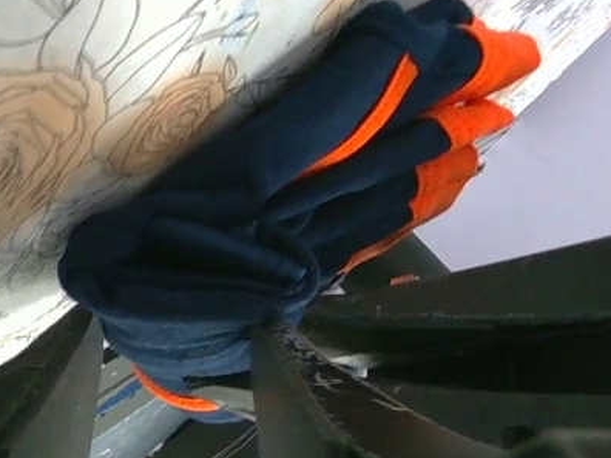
1. please estimate depth for point x=600, y=199
A) 8.0 cm
B) 16.4 cm
C) 69.6 cm
D) 33.8 cm
C)
2. Give me the range from the camera to point x=8, y=6.
A) 3.8 cm
B) 6.7 cm
C) 12.0 cm
D) 21.3 cm
B)
3. In this picture, how far from the camera is point x=540, y=336?
A) 11.2 cm
B) 18.5 cm
C) 30.6 cm
B)
4. For this image, determine the depth of point x=355, y=225.
A) 17.1 cm
B) 34.8 cm
A)
5. which one closer to camera, point x=388, y=6 or point x=492, y=245?
A) point x=388, y=6
B) point x=492, y=245
A)
6. Camera-to-point x=81, y=287 range?
A) 57.9 cm
B) 12.6 cm
C) 27.0 cm
B)
